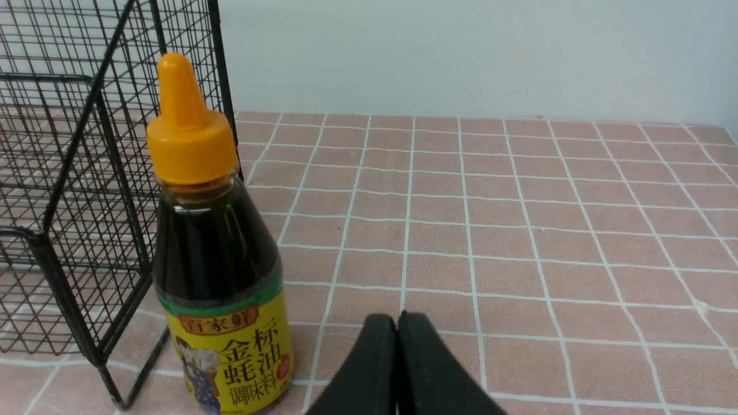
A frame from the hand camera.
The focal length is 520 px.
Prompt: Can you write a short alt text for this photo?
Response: A dark sauce bottle with an orange cap stands beside a black wire basket on a tiled surface.

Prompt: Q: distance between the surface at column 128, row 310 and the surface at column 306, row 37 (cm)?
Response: 34.9 centimeters

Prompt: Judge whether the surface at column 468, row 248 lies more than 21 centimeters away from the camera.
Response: Yes

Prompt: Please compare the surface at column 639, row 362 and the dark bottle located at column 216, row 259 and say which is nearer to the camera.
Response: The dark bottle located at column 216, row 259

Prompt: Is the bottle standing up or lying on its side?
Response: The bottle is standing upright.

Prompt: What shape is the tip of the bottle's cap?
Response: It is a narrow, tapering nozzle with a rounded end.

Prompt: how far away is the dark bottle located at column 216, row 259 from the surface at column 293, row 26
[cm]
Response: 38.0 centimeters

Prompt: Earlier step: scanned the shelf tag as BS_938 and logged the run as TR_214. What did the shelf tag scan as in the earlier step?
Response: BS_938

